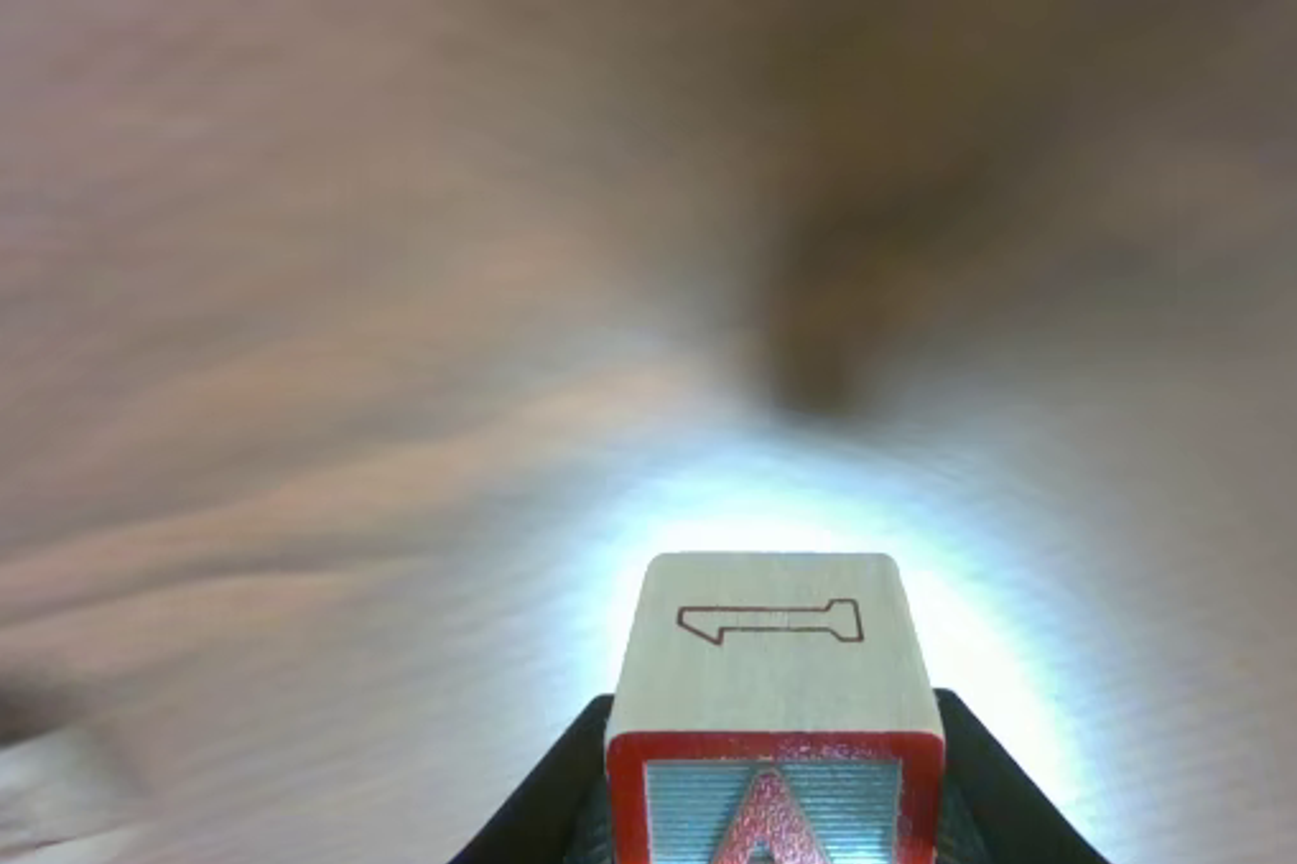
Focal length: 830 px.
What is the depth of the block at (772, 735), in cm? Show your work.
Actual size ~ 2.9 cm
Opposite edges: (607, 735), (941, 735)
Size in the image = 941 - 607 = 334 px
Depth = focal length * actual size / size in the image = 830 * 2.9 / 334 = 7.2 cm
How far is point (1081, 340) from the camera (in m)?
0.134
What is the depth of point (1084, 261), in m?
0.130
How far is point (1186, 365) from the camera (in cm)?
13.3
